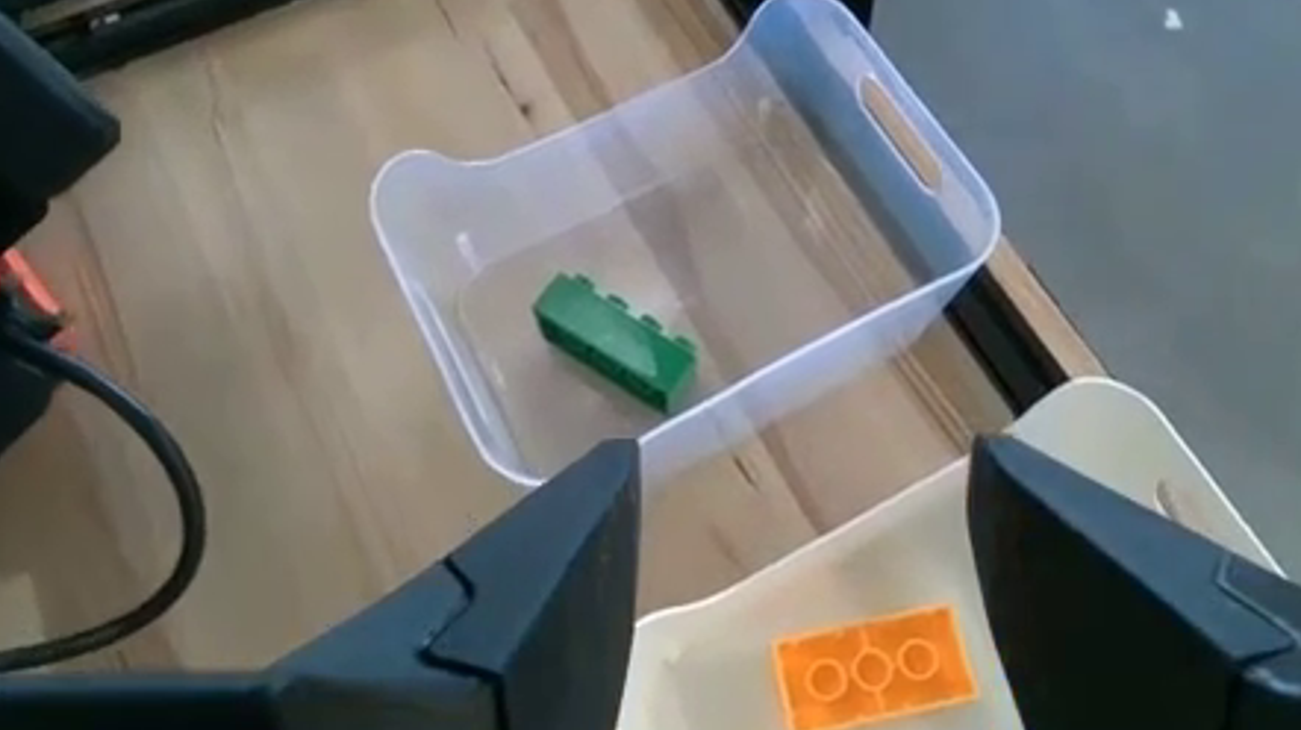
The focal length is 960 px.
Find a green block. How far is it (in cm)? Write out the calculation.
Location: (613, 339)
Opposite edges: (543, 294), (690, 386)
Size in pixels = √((690 - 543)² + (386 - 294)²) = 173 px
True size ≈ 6.7 cm
Depth = focal length × true size / size in pixels = 960 × 6.7 / 173 = 37.2 cm
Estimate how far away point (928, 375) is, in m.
0.396
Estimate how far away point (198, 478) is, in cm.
37.1
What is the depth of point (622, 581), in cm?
9.2
